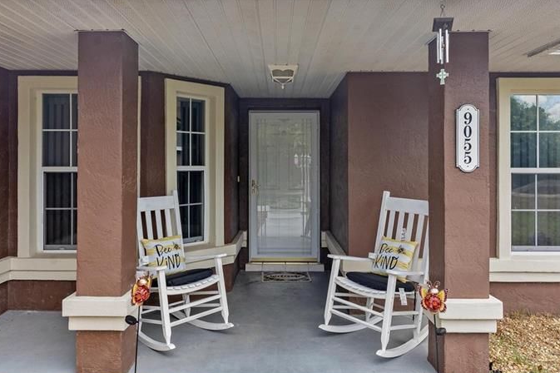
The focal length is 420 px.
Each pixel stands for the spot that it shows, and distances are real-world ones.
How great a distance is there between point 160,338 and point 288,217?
9.08ft

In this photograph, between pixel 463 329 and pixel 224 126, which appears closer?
pixel 463 329

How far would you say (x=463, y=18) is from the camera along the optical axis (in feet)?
8.22

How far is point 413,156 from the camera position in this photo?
3.89 metres

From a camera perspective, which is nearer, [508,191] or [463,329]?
[463,329]

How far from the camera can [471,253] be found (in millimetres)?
2730

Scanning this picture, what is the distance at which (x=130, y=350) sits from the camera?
290 centimetres

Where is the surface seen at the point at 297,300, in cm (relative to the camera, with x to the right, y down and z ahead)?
(18, 117, 429)

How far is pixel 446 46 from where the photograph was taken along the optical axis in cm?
239

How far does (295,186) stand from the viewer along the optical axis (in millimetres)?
5759

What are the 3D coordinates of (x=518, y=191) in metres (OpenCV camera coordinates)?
(2.40, 0.05, 4.15)

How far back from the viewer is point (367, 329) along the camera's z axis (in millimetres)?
3484

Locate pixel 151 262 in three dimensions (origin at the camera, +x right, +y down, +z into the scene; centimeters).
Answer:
(-105, 62, 343)

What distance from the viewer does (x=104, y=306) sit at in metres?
2.69

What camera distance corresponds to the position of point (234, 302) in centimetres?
421

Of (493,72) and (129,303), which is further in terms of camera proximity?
(493,72)

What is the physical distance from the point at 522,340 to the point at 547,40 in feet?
7.73

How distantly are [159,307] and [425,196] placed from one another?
2604 mm

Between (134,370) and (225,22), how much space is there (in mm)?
2334

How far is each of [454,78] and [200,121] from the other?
2.67 metres

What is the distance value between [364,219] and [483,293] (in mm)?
1372
